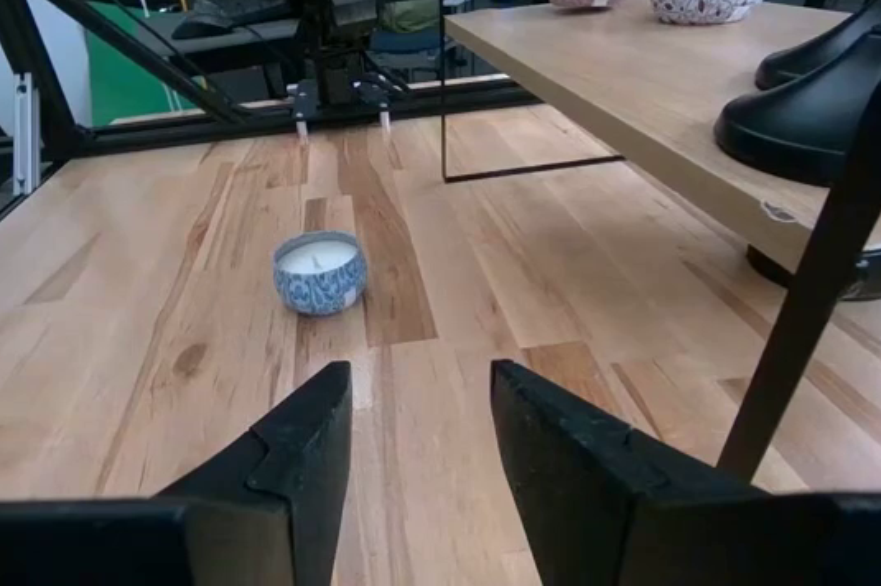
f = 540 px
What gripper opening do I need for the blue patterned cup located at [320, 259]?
About 5.9 cm across.

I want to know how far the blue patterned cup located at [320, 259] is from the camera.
Depth: 36.1 cm.

